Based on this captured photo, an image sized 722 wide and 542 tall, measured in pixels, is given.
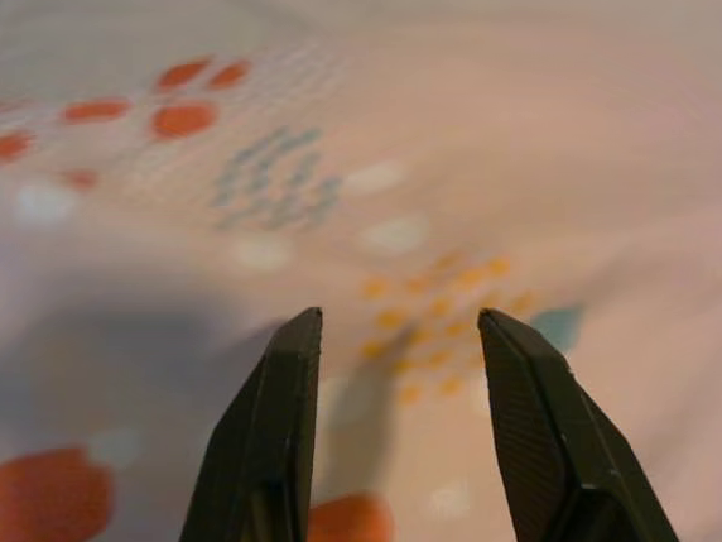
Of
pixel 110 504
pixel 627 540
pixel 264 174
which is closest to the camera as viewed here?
pixel 627 540

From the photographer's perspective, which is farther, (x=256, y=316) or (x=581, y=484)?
(x=256, y=316)

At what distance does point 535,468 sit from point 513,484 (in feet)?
0.034

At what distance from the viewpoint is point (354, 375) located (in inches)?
5.52

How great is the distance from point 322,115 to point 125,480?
13.1cm

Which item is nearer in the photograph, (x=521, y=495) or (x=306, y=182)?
(x=521, y=495)

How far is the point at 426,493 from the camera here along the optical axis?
137mm

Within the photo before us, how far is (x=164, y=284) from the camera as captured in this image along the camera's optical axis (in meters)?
0.120

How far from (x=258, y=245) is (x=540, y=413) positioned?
0.285 feet

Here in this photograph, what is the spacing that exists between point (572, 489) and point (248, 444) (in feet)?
0.147

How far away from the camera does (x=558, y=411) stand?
7.8 cm

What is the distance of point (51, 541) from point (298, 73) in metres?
0.170

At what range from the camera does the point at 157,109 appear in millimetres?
180

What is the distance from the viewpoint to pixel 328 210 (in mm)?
162

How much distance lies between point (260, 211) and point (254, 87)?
0.064m

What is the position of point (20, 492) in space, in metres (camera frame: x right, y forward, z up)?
(-0.072, 0.107, -0.047)

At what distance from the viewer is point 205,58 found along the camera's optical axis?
20.9 cm

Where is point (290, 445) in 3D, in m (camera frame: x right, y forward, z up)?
(-0.010, 0.073, -0.025)

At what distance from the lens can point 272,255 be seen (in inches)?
5.48

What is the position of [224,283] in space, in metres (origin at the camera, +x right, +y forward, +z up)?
(-0.034, 0.125, -0.003)

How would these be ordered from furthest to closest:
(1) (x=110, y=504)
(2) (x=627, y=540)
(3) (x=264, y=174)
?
(3) (x=264, y=174) → (1) (x=110, y=504) → (2) (x=627, y=540)

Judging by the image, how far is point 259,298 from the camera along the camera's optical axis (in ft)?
0.422
